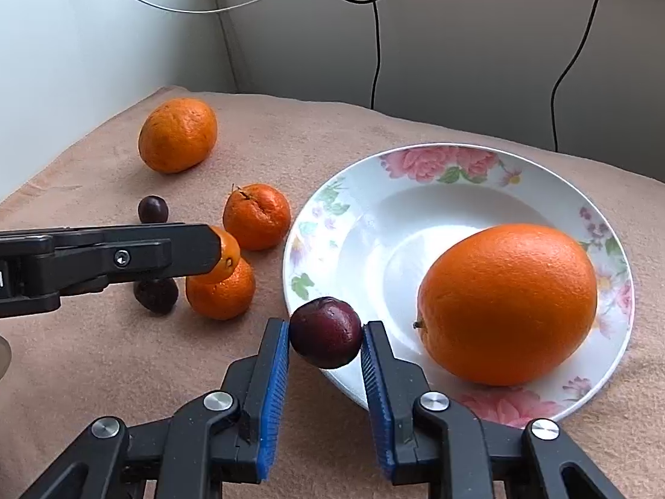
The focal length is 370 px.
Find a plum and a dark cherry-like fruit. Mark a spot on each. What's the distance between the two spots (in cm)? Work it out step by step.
Plum: pixel (155, 292), depth ~ 19.0 cm
Dark cherry-like fruit: pixel (323, 328), depth ~ 11.4 cm
Difference across the image ~ 9.2 cm
Depth difference = 19.0 - 11.4 = 7.6 cm
Distance = sqrt(difference across the image**2 + depth difference**2) = sqrt(9.2**2 + 7.6**2) = 11.9 cm
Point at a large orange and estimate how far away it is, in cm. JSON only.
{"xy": [507, 303], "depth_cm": 11.1}
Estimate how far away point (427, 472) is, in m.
0.065
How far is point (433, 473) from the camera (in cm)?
6.4
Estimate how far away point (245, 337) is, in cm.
18.3
